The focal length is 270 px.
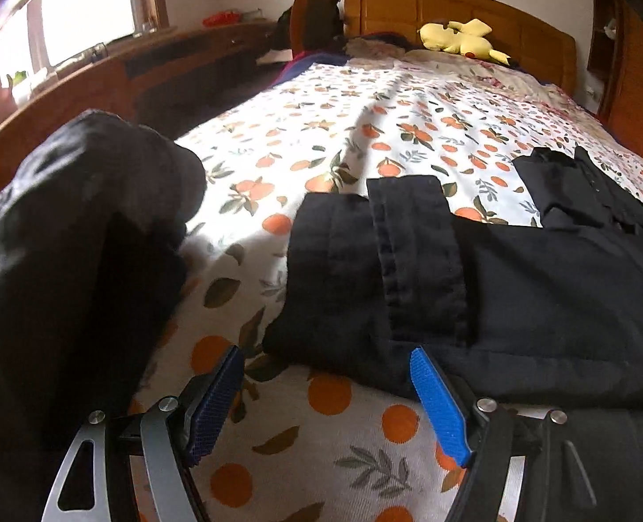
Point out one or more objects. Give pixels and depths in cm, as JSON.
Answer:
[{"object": "sleeve", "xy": [373, 269], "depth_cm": 12.9}]

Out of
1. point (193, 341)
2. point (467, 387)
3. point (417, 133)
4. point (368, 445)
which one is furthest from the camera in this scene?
point (417, 133)

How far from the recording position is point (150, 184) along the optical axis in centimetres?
11.0

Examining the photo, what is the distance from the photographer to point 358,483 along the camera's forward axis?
8.8 cm

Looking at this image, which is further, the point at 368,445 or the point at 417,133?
the point at 417,133

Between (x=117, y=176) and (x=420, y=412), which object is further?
(x=420, y=412)

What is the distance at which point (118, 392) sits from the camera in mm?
94

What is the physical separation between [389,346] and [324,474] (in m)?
0.067

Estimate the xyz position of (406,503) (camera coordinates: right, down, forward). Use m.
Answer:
(0.037, 0.106, 0.079)

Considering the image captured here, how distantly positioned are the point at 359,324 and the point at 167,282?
10.8cm

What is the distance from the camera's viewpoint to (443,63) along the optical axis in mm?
903

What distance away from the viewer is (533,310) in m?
0.109

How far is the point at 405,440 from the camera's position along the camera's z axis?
10.2 cm

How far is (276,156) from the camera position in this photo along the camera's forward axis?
0.909 ft

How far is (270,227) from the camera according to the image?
7.68 inches

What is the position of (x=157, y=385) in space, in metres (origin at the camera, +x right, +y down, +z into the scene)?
(-0.086, 0.063, 0.111)

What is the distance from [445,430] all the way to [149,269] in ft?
0.489

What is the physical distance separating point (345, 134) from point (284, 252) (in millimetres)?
171
